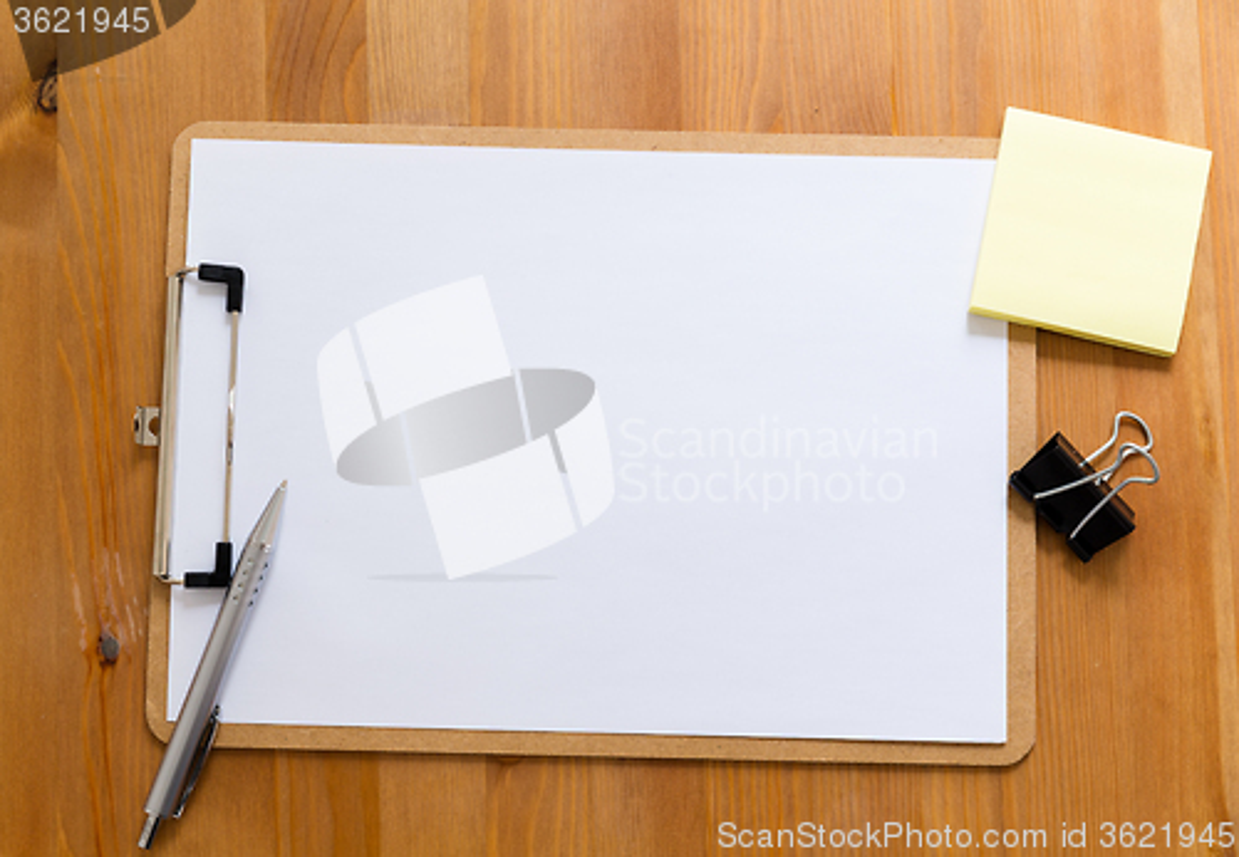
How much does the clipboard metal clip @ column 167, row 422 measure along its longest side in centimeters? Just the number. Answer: 11.6
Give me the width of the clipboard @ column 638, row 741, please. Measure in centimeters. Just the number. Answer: 22.5
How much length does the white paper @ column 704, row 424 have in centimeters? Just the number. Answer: 29.8
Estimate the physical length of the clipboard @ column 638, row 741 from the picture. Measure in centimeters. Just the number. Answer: 31.9
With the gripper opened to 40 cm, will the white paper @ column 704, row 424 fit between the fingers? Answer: Yes
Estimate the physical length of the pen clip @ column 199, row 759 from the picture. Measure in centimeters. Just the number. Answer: 4.1
